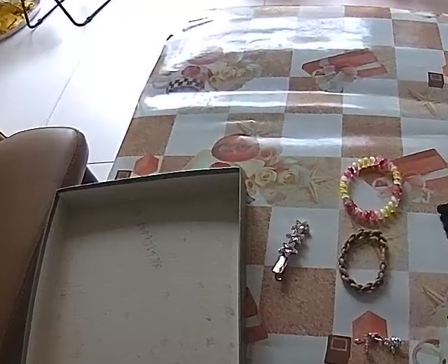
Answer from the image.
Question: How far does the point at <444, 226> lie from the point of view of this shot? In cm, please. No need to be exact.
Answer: About 37 cm.

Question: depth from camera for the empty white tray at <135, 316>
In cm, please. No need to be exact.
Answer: About 38 cm.

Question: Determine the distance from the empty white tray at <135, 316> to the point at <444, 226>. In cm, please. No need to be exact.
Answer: About 31 cm.

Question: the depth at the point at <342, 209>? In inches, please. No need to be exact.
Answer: About 16 in.

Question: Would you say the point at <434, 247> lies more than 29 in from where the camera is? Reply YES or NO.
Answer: NO.

